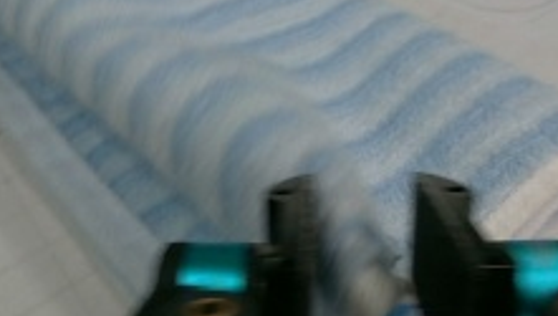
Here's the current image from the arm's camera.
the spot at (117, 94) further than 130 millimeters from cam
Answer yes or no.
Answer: yes
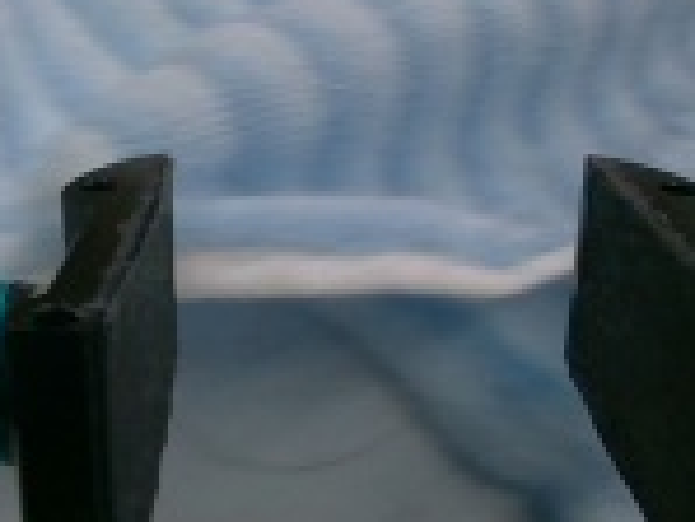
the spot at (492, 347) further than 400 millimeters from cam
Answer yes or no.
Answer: no
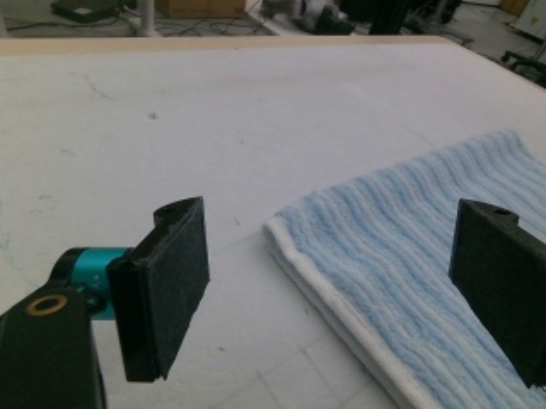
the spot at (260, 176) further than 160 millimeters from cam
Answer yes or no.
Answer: yes
